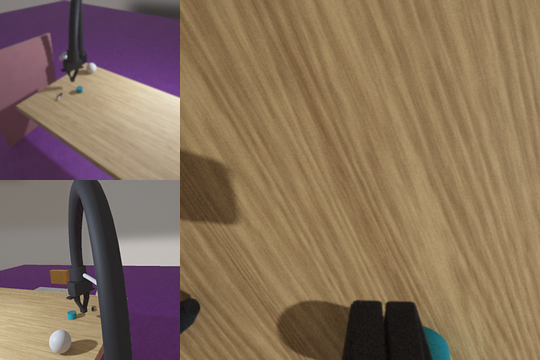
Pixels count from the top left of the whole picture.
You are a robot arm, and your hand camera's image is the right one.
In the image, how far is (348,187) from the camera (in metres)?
0.134

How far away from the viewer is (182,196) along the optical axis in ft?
0.456

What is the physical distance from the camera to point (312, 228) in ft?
0.469

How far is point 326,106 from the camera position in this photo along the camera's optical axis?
12.0 cm

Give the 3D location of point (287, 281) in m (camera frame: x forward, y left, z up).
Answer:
(0.157, 0.029, -0.041)

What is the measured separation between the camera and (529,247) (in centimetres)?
14.2

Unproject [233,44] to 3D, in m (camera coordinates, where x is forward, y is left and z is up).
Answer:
(0.112, 0.037, 0.039)

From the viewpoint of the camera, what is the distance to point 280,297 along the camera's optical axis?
6.34 inches

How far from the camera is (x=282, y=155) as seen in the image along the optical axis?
129mm

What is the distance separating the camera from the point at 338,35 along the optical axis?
11.0cm

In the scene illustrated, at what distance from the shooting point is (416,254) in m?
0.146
